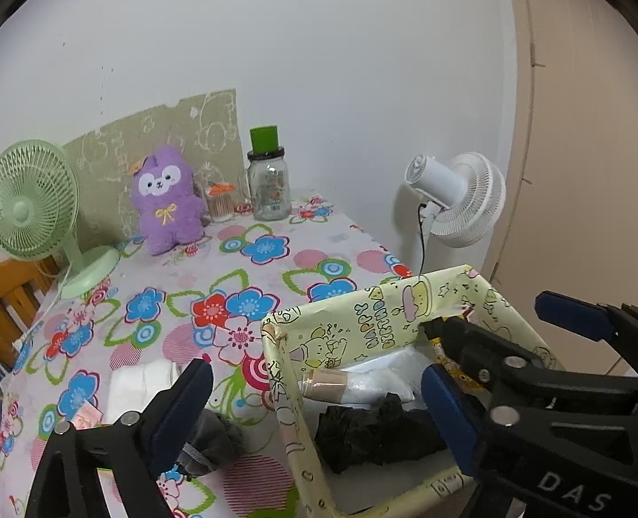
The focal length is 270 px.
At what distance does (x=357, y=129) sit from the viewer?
66.0cm

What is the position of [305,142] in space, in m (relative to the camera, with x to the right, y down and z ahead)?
(-0.032, -0.287, 0.628)

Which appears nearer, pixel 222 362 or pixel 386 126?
pixel 222 362

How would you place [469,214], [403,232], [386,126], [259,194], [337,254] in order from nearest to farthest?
[337,254] < [259,194] < [469,214] < [386,126] < [403,232]

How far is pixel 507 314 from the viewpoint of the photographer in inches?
7.21

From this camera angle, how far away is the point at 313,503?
86 mm

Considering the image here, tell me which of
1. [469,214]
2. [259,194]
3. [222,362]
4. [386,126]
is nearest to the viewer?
[222,362]

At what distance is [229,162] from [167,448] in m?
0.611

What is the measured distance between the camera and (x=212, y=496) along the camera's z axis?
14.6 cm

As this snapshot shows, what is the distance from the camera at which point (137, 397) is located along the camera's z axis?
201mm

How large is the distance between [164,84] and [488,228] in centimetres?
81.9

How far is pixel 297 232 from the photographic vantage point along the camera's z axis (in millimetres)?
497

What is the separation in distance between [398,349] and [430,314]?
4.6 centimetres

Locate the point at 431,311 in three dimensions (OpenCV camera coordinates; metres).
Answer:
(0.105, 0.047, 0.236)

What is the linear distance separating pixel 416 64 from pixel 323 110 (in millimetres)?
336

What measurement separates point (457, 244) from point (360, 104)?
1.482 feet

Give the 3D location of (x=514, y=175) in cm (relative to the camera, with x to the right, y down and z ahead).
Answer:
(81.4, -37.5, 89.4)

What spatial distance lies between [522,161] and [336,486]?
1.209 meters

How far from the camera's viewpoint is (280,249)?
0.447m

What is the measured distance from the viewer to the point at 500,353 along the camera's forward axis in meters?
0.077

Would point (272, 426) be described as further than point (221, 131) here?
No

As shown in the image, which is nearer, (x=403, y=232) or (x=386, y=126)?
(x=386, y=126)

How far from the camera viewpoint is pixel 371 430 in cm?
16.5
